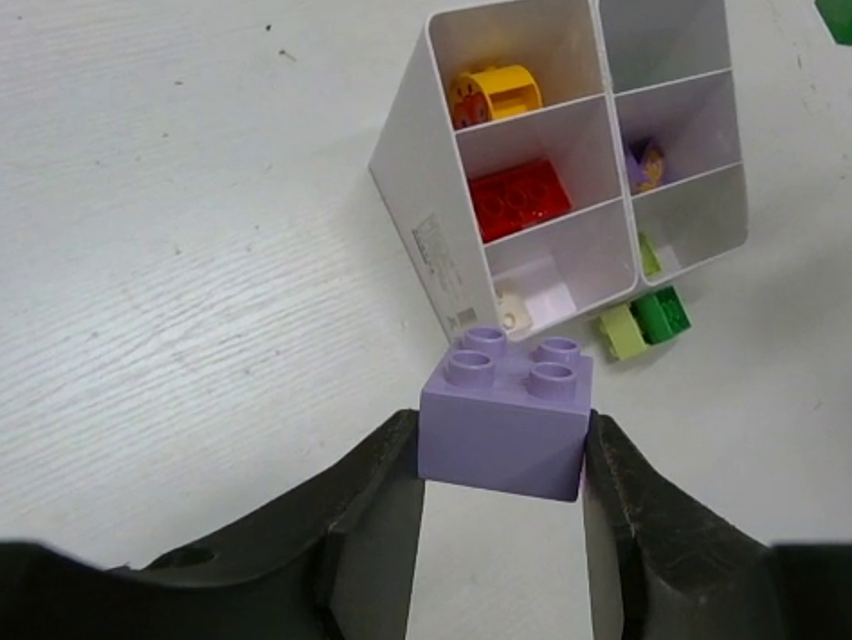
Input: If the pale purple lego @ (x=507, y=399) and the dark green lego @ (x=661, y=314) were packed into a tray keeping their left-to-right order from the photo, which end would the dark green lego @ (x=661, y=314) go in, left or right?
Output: right
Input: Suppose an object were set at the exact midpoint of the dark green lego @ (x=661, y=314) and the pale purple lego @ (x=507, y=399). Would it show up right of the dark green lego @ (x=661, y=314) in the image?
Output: no
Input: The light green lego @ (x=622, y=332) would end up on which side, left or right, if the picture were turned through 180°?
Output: left
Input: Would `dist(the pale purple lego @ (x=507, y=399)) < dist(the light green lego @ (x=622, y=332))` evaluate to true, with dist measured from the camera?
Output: yes
